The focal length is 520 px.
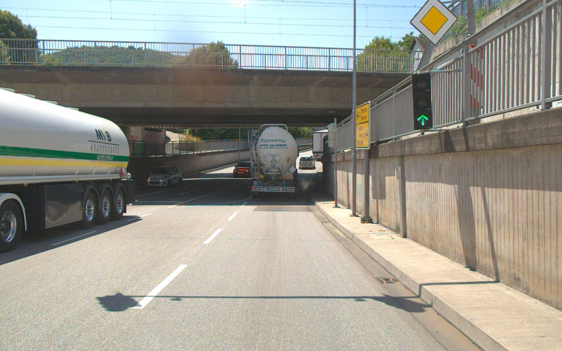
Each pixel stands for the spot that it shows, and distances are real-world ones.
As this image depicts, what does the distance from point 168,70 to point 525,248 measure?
22708 mm

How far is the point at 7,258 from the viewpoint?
992cm

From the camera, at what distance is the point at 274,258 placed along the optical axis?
32.8ft

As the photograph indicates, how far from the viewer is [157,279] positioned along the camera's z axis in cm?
801

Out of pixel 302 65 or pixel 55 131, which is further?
pixel 302 65

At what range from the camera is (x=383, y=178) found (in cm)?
1455

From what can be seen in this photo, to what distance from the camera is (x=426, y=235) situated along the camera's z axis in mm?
10454

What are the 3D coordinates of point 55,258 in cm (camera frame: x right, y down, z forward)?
(-429, 151, 997)

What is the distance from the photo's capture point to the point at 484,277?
7.28 meters

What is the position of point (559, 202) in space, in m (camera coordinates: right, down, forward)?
(2.95, 0.28, 5.51)

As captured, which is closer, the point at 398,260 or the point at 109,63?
the point at 398,260

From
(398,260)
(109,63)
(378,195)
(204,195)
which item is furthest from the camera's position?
(204,195)

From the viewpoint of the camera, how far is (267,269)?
8918mm

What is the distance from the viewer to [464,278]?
7.24 metres

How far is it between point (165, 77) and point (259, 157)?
625 centimetres

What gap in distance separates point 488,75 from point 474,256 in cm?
259

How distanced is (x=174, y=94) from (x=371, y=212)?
53.8 ft

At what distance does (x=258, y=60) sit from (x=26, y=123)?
1736cm

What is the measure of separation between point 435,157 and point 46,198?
28.9 ft

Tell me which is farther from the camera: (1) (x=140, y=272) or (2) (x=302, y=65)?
(2) (x=302, y=65)

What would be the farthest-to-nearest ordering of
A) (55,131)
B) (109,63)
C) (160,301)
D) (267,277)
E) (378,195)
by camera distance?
(109,63) > (378,195) > (55,131) > (267,277) > (160,301)

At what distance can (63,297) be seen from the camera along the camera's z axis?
22.2 feet

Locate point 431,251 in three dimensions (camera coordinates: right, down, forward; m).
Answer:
(2.81, 1.36, 9.78)
